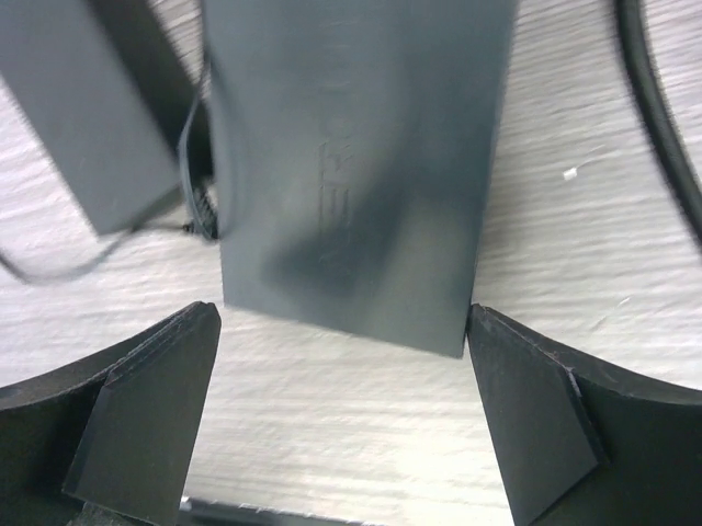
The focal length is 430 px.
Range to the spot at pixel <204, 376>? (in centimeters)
13.7
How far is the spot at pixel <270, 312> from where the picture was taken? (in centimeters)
17.3
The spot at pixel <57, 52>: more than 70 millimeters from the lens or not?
yes
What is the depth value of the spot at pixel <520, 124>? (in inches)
5.7
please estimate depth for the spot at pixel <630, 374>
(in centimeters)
8.8
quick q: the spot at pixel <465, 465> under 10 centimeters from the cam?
no
